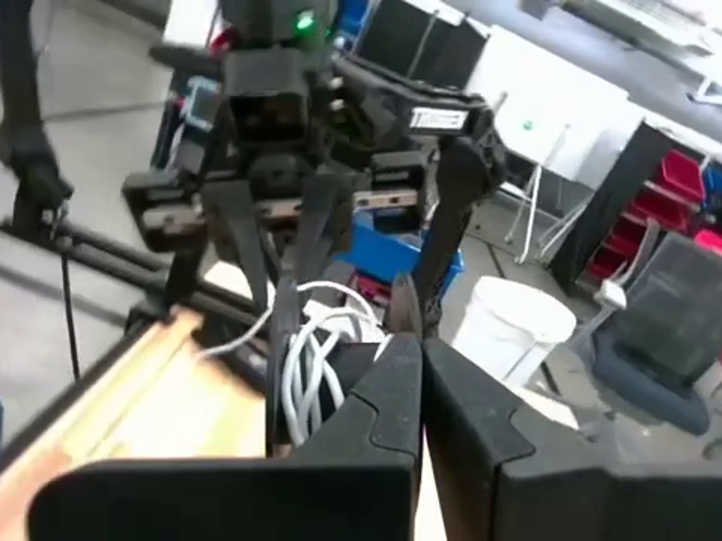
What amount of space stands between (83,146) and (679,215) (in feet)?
15.535

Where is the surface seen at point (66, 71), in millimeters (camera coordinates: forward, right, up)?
(4058, -2416, 1641)

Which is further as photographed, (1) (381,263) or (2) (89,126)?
(2) (89,126)

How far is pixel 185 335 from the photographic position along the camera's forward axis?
0.712m

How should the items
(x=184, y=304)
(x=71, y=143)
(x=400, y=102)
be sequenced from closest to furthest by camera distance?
(x=400, y=102) → (x=184, y=304) → (x=71, y=143)

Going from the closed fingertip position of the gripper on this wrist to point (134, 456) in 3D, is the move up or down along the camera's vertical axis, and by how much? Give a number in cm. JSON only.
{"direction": "down", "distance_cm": 17.5}

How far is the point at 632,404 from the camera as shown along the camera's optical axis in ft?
6.586

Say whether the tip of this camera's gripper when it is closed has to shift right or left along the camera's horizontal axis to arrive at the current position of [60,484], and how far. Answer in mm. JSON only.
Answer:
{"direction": "left", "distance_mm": 35}

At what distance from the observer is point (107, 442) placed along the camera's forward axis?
51.2 centimetres

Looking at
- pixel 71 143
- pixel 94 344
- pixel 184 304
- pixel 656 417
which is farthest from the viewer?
pixel 71 143

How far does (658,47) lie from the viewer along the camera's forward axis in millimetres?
4640

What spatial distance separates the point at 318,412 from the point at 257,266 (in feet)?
0.512

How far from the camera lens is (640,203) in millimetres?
4329

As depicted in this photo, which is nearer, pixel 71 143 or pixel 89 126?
pixel 71 143

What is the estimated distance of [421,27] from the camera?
12.222 ft

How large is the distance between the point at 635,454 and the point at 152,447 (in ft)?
8.488

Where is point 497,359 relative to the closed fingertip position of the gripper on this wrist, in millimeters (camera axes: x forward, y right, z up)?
(1810, 528, -336)

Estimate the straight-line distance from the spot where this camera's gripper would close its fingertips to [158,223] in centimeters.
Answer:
24.1

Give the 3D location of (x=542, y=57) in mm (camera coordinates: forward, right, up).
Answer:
(4514, 1703, 1998)

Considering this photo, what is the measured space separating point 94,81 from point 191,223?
4629mm

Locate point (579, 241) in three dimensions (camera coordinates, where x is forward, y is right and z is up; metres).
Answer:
(4.549, 2.076, 0.279)

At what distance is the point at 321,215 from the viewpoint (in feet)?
0.902

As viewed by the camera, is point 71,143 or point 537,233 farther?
point 537,233

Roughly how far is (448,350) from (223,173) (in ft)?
0.746

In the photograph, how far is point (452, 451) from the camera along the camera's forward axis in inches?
3.03

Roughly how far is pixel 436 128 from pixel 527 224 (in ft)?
16.629

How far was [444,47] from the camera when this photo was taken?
12.061ft
